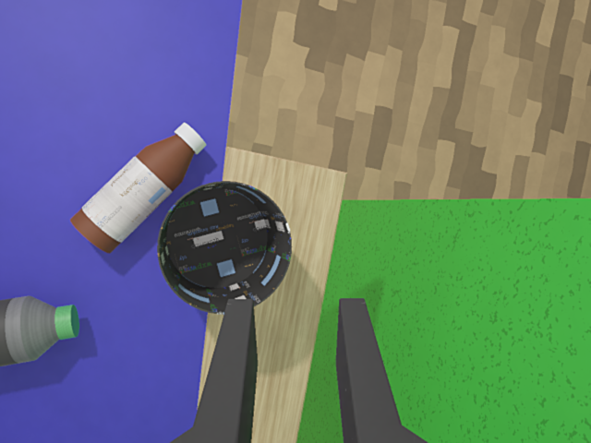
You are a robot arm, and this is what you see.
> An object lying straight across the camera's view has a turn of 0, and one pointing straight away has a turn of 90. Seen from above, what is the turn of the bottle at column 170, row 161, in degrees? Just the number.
46
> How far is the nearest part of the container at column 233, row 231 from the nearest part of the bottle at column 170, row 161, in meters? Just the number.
0.01
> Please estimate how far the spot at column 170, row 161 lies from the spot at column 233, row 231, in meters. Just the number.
0.10
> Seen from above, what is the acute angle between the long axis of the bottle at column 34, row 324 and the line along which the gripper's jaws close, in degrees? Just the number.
6
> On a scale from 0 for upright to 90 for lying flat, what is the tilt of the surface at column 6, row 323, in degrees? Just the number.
64
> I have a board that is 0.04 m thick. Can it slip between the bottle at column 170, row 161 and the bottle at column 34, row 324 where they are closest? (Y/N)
Y
